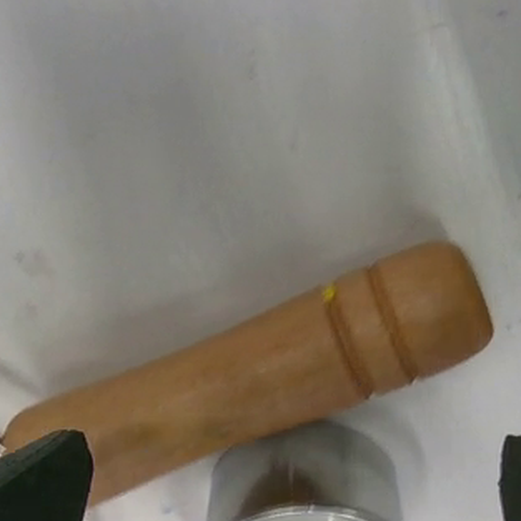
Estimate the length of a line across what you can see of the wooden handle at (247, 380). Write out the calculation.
Real size: about 2.5 cm
Opposite edges: (228, 331), (269, 433)
Apparent size = sqrt((269 - 228)^2 + (433 - 331)^2) = 110 px
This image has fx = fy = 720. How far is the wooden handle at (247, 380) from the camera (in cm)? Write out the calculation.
Distance = focal length * real size / apparent size = 720 * 2.5 / 110 = 16.4 cm
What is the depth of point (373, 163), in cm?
15.7
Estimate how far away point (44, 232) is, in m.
0.163
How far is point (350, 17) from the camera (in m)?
0.139
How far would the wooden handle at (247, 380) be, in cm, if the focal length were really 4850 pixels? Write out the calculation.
Distance = focal length * real size / apparent size = 4850 * 2.5 / 110 = 110.2 cm
